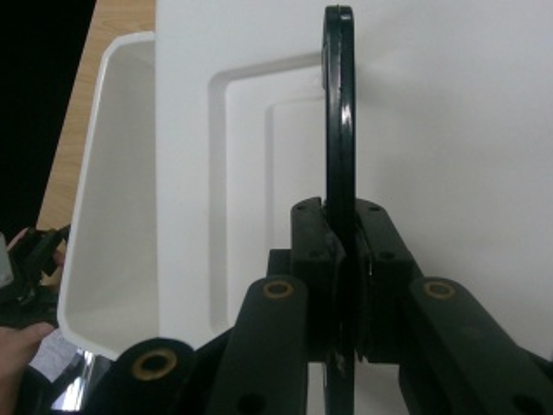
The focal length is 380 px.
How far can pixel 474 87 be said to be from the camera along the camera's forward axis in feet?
0.468

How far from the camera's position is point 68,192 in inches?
20.85

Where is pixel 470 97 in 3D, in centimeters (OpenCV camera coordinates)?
(7.7, -4.4, 14.3)

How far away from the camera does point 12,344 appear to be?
1.346ft

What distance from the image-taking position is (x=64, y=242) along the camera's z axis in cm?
45.6

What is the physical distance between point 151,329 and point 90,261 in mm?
74

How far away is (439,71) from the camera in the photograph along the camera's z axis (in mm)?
148

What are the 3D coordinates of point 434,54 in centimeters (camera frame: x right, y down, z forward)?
(6.4, -6.2, 14.8)

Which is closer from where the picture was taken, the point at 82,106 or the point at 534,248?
the point at 534,248

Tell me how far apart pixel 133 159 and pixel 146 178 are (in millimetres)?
22

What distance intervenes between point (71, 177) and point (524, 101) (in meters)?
0.542

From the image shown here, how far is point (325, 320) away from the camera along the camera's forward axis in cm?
7.9

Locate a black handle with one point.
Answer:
(337,111)

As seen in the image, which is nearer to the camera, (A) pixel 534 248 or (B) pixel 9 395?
(A) pixel 534 248

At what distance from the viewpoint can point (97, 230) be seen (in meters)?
0.319

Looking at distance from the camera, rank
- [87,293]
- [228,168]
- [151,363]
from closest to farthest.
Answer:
1. [151,363]
2. [228,168]
3. [87,293]

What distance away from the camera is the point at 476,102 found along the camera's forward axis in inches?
5.62

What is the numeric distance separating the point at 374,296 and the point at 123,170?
0.987 ft
